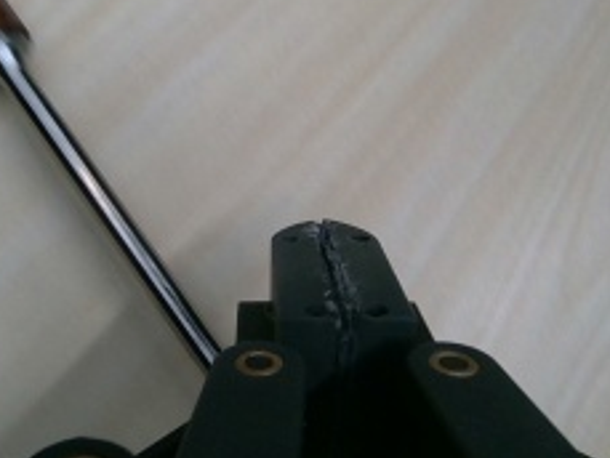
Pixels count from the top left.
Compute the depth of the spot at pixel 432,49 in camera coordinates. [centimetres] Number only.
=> 17.7
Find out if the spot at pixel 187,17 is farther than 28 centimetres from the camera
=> no
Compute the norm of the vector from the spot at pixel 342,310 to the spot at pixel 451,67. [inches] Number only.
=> 4.6
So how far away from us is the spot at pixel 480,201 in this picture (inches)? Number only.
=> 6.4
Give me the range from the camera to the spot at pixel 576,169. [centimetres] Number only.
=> 17.6
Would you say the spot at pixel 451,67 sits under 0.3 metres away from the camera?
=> yes
